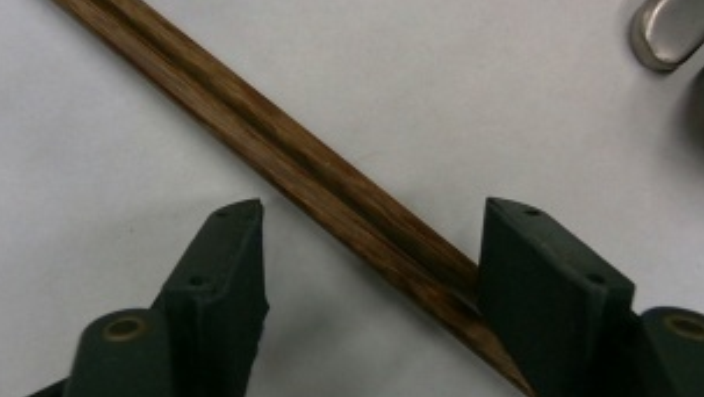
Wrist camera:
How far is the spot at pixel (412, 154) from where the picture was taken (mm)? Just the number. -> 118
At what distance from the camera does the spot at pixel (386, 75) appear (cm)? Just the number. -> 11.8
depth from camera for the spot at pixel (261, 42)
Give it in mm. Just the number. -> 112
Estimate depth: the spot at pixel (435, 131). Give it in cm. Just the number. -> 12.0
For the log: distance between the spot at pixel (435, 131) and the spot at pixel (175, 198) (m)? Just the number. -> 0.061
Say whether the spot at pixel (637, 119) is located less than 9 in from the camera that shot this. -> yes
